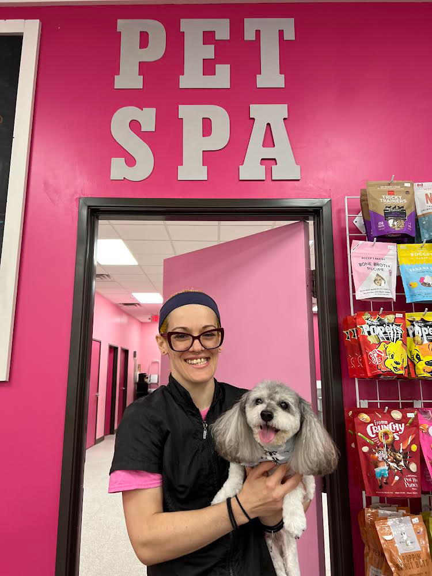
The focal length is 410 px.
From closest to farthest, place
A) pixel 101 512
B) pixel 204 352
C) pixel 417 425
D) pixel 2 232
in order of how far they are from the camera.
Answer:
pixel 204 352 < pixel 417 425 < pixel 2 232 < pixel 101 512

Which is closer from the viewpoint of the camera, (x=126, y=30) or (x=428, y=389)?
(x=428, y=389)

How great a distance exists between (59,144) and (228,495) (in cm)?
174

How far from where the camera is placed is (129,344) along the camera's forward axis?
1062cm

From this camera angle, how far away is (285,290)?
2.22 meters

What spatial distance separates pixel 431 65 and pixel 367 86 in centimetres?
35

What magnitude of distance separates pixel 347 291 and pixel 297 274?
0.34 m

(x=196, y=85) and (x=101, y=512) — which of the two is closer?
(x=196, y=85)

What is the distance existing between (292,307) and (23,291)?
133cm

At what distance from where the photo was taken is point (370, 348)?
160cm

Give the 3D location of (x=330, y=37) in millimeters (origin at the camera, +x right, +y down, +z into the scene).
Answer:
(588, -1286, 2082)

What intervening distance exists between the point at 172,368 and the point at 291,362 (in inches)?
38.1

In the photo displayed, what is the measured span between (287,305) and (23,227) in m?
1.38

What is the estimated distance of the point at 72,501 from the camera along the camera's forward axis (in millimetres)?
1673

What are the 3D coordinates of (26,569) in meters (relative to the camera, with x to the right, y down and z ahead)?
(-0.77, 1.15, 1.65)

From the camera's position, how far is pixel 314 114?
2.02 m

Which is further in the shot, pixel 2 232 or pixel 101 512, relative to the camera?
pixel 101 512

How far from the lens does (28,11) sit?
212 centimetres

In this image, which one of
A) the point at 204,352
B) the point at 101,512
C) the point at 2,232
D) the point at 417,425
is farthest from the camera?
the point at 101,512

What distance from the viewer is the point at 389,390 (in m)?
1.77

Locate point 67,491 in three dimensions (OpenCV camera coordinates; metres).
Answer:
(-0.61, 0.84, 1.67)

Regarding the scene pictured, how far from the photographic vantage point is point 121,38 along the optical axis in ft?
6.86

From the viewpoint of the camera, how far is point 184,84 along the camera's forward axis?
2.03 meters
